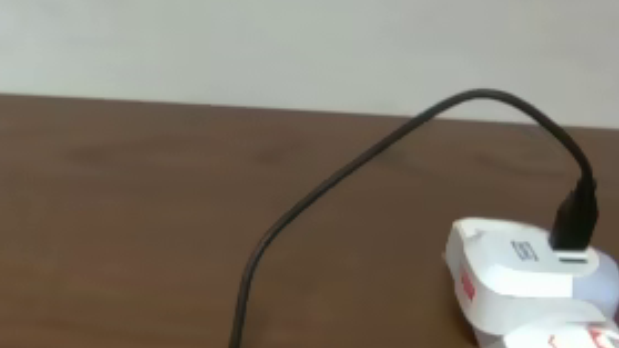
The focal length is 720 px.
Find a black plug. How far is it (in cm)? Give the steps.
Pixel: (577, 211)
Edges: (566, 248), (587, 178)
Span in the image = sqrt((587 - 566)^2 + (248 - 178)^2) = 73 px
True span ≈ 3.3 cm
Distance = focal length * true span / span in the image = 720 * 3.3 / 73 = 32.5 cm
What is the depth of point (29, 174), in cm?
50.3
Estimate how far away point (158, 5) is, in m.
0.574
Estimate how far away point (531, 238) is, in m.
0.342
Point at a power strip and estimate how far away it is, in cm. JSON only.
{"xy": [533, 295], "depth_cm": 32.0}
